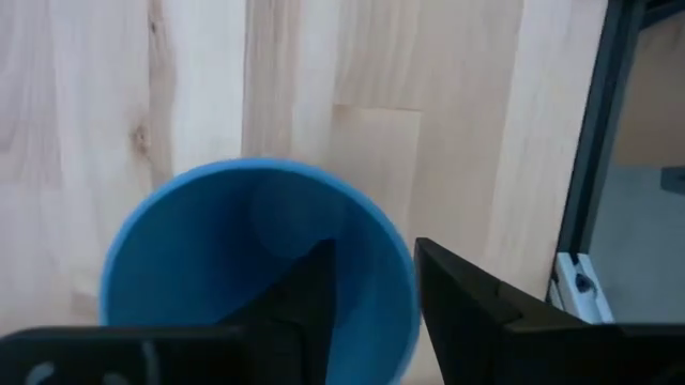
How far back from the lens is the point at (122, 99)? I need it in cm. Answer: 17.2cm
What's the camera depth reading for the tabletop at (320, 64)? I need it in cm. Answer: 17.4cm
What's the depth of the blue cup at (257, 262) in this frame? I need it in cm. Answer: 17.2cm
Depth estimate for the point at (93, 141), please. I need it in cm. Answer: 17.5cm
